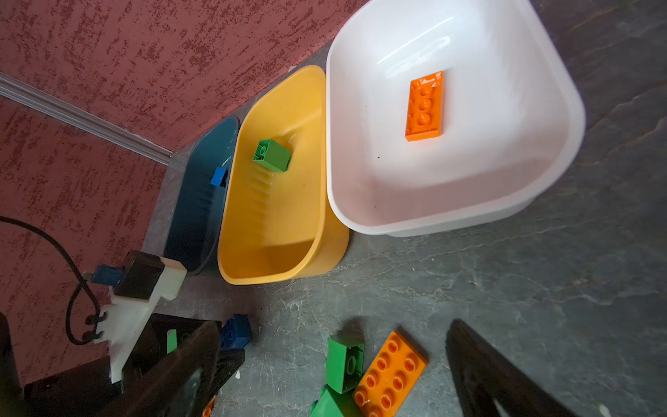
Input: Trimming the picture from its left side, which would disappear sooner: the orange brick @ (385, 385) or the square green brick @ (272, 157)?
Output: the square green brick
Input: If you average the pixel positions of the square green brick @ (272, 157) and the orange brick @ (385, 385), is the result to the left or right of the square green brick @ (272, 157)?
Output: right
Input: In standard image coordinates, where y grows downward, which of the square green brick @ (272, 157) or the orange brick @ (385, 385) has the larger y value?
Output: the orange brick
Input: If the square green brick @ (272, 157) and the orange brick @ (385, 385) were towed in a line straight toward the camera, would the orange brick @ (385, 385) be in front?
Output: yes
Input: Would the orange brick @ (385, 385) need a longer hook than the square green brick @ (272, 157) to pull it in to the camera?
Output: no
